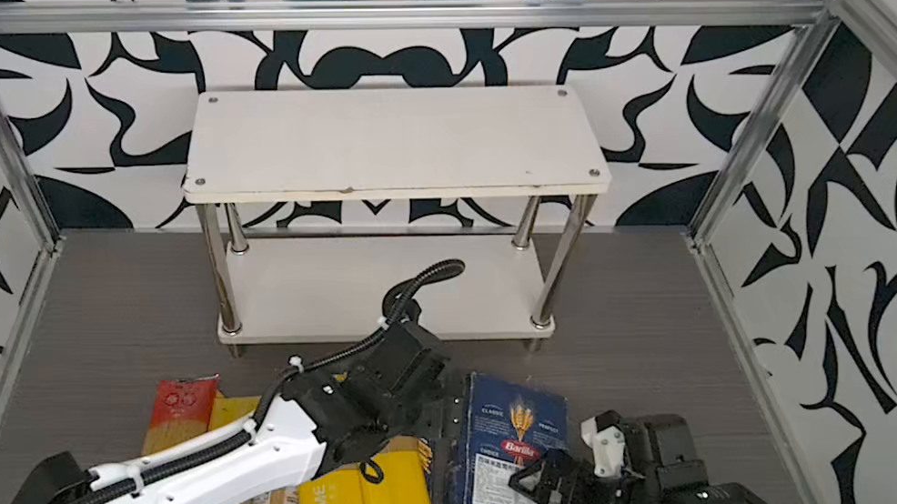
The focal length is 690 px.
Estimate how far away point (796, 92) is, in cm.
102.2
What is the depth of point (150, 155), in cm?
113.5
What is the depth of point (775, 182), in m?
1.082
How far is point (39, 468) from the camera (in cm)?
46.1
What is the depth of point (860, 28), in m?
0.863
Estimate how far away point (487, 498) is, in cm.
82.4
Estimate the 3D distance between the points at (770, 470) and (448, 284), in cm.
62.5
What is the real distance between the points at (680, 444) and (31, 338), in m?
0.953
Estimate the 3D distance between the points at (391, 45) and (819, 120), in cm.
61.8
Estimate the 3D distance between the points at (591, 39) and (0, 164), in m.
0.937
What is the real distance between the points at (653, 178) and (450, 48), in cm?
44.2
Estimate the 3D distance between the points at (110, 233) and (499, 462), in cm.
81.0
